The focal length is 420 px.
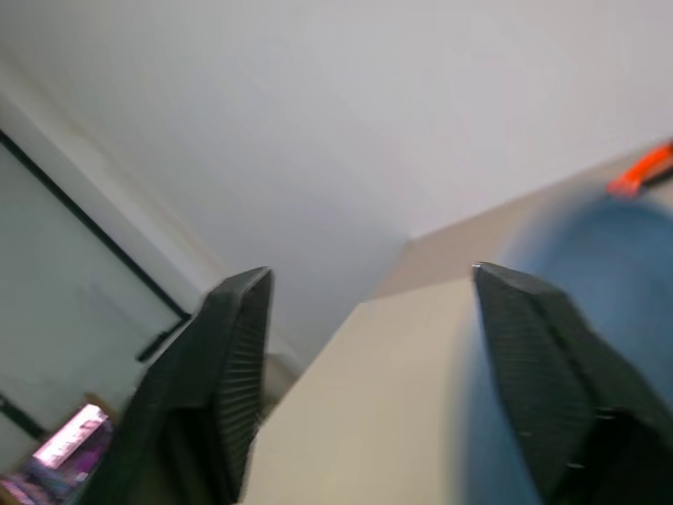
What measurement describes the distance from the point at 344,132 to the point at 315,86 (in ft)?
0.316

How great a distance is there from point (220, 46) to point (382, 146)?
1.229ft

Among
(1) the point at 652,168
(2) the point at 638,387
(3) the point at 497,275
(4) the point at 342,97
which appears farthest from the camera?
(4) the point at 342,97

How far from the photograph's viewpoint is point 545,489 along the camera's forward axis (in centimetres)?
6.9

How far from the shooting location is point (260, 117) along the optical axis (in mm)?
868

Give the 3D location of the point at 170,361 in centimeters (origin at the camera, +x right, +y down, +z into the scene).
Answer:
(-2.5, 1.7, 6.5)

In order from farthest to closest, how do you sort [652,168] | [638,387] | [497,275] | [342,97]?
[342,97] → [652,168] → [497,275] → [638,387]

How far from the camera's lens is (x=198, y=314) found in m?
0.073

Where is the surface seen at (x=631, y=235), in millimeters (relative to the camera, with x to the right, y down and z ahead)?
(126, -7, 173)

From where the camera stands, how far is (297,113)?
2.667 feet

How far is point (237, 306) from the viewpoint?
0.074 metres

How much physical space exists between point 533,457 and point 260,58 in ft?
2.725

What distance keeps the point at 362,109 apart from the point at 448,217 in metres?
0.255

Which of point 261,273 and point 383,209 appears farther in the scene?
point 383,209

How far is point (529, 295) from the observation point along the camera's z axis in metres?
0.077

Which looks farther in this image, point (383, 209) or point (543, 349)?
point (383, 209)

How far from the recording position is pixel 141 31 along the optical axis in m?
0.892

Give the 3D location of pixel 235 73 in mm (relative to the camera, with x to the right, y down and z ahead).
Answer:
(-193, -359, 828)

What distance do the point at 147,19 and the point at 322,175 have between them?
48.7cm

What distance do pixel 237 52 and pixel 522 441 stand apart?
86.0cm

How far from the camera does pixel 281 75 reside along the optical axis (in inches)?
30.72

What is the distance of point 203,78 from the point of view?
2.901ft

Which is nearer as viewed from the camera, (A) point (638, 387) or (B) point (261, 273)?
(A) point (638, 387)
